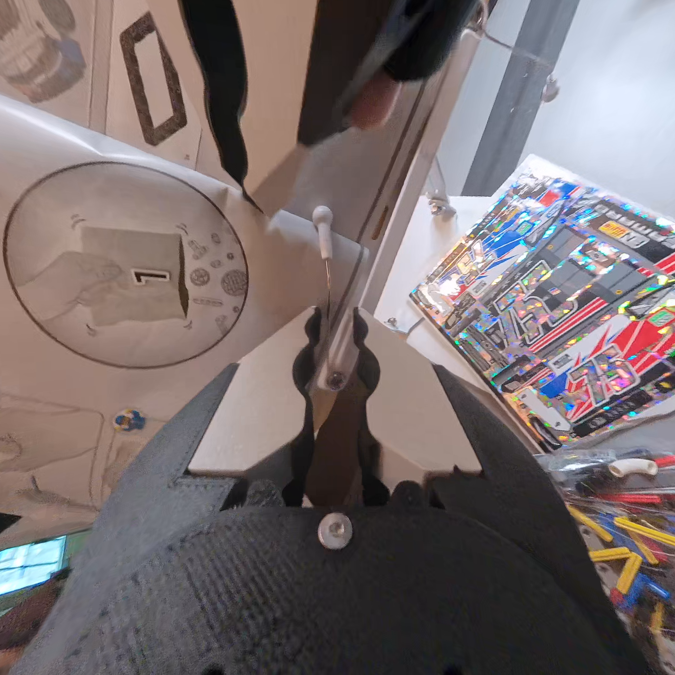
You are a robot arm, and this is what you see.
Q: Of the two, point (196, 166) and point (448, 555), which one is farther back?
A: The farther one is point (196, 166).
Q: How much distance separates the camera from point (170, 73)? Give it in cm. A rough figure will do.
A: Point (170, 73) sits about 12 cm away.
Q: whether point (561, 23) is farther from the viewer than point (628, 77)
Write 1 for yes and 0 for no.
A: 1
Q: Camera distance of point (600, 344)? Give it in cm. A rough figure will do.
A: 20 cm, roughly.
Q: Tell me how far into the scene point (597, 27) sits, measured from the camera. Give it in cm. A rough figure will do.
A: Approximately 23 cm.
